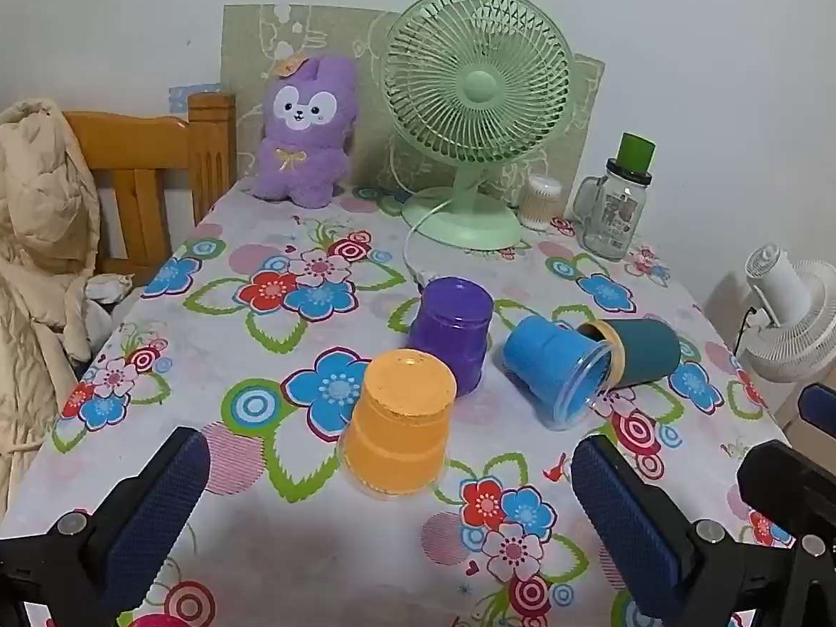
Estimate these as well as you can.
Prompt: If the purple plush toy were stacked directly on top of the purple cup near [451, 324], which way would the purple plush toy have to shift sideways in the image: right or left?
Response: Right

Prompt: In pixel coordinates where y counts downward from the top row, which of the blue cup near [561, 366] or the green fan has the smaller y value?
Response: The green fan

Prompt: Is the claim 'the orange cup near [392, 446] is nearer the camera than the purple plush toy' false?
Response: No

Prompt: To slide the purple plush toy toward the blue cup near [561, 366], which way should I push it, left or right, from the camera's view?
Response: Right

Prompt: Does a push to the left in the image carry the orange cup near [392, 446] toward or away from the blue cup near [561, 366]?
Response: Away from

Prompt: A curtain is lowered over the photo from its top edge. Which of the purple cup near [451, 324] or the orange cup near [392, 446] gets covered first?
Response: The purple cup

